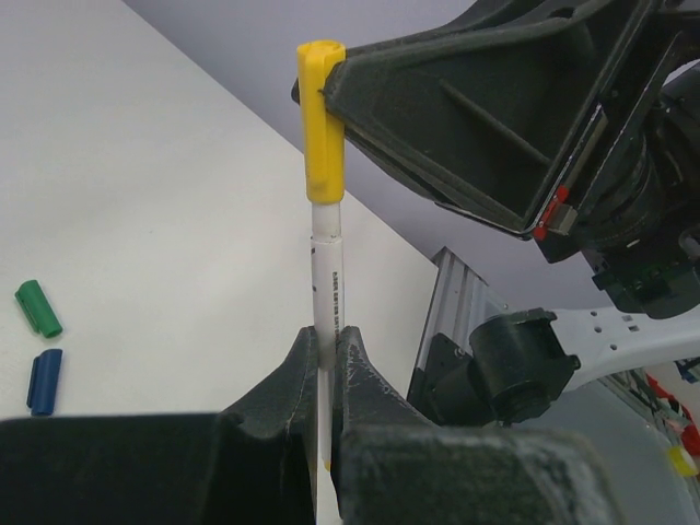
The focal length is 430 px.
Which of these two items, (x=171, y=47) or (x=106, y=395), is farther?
(x=171, y=47)

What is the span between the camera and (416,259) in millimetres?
634

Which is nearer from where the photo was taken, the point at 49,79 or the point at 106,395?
the point at 106,395

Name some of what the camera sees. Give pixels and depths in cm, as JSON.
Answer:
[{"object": "yellow cap", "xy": [322, 120], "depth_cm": 10.8}, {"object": "blue cap", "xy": [45, 381], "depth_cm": 25.8}, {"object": "grey-white pen", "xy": [327, 263], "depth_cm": 13.0}, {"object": "green cap", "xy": [39, 308], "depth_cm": 28.0}]

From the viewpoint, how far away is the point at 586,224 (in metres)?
0.20

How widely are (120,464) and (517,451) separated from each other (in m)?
0.03

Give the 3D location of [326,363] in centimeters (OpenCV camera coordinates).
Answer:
(-0.9, 3.2, 13.9)

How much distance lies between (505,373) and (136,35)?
59.4 centimetres

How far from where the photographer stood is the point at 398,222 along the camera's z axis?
0.69 m

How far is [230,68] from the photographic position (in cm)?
62.7

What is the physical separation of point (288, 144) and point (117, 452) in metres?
0.61

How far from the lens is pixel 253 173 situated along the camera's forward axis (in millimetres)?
522

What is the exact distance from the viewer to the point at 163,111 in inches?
19.20

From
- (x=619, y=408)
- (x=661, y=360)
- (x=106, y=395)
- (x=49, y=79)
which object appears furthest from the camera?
(x=619, y=408)

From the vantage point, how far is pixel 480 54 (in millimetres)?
119

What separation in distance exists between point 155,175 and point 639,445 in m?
0.82

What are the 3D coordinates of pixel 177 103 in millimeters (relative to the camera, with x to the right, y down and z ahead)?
(-215, -197, 511)

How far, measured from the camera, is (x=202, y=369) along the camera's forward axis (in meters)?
0.33
